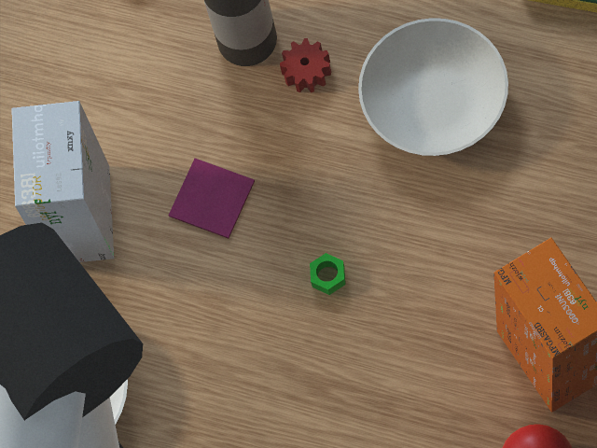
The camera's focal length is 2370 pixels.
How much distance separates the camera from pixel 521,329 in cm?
210 cm

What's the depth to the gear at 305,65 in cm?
232 cm

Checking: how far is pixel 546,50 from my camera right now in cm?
233 cm

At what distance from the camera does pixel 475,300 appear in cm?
224 cm

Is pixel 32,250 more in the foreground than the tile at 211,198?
Yes

